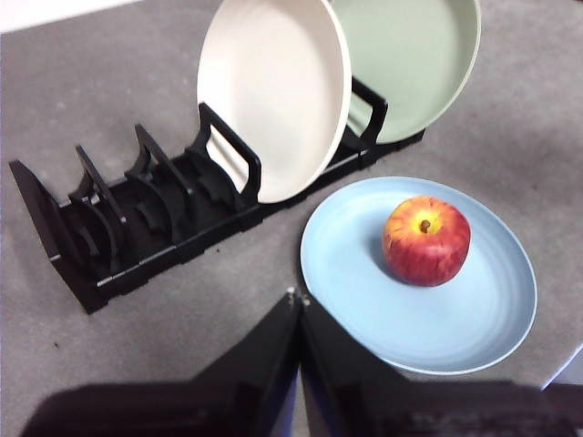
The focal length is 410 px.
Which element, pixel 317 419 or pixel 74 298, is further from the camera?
pixel 74 298

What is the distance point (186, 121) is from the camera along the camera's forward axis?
0.504 metres

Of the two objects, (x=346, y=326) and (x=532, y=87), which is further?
(x=532, y=87)

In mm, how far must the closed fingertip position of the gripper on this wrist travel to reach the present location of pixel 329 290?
232

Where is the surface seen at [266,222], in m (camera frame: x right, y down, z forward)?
(-0.032, 0.004, 0.411)

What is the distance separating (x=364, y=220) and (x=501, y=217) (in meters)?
0.144

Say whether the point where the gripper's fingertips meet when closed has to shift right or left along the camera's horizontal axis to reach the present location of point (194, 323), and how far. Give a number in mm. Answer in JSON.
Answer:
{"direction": "left", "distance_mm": 85}

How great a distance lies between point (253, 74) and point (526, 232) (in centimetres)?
31.6

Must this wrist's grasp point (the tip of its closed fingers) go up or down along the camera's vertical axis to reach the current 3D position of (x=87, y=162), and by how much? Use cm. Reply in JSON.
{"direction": "up", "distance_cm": 7.5}

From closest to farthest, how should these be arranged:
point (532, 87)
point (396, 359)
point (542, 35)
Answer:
point (396, 359), point (532, 87), point (542, 35)

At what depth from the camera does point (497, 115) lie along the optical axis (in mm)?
539

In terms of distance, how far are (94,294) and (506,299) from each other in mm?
341

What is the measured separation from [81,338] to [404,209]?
284 millimetres

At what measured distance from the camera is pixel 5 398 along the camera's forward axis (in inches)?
11.67

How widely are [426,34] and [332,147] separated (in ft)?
0.682

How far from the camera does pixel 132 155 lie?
46.4cm

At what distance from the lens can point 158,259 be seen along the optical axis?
1.169ft

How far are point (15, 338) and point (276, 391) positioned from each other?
0.326 meters

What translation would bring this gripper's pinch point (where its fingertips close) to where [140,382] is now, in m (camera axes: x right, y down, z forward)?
(-0.117, 0.095, 0.176)

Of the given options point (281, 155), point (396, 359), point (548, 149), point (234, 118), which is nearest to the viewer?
point (396, 359)

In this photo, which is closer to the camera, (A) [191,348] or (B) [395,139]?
(A) [191,348]

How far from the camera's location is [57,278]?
36.1cm

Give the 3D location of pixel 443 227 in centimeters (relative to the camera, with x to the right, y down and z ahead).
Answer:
(11.9, 0.7, 34.2)

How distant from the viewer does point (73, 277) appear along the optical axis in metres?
0.304

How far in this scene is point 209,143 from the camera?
1.426 ft

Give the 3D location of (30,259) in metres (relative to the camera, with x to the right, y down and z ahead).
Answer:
(-0.240, 0.036, 0.372)

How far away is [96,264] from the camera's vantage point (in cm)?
35.0
